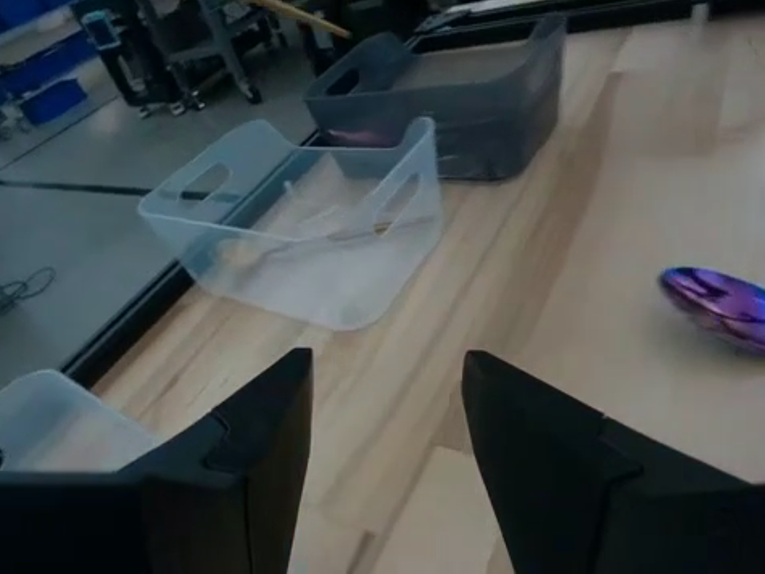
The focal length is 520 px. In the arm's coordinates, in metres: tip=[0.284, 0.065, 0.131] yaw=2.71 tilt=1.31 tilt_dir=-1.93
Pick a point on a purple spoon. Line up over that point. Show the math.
Purple spoon: at (735, 308)
Spot straight below the gripper: below the picture
Offset right in the picture ~ 0.141 m
Offset up in the picture ~ 0.107 m
Picture right, in the arm's axes = (cos(yaw), sin(yaw)) = (cos(2.71), sin(2.71)) = (-0.908, 0.418)
Picture up, in the arm's axes = (-sin(yaw), cos(yaw)) = (-0.418, -0.908)
Move = offset right * picture right + offset up * picture up = 0.141 * (-0.908, 0.418) + 0.107 * (-0.418, -0.908) = (-0.173, -0.038) m
Goal = tip + move = (0.284, 0.065) + (-0.173, -0.038) = (0.111, 0.027) m
Distance to move = sqrt((-0.173)**2 + (-0.038)**2) = 0.177 m
Already lined up (within 0.02 m)? 0.177 >= 0.02, so no
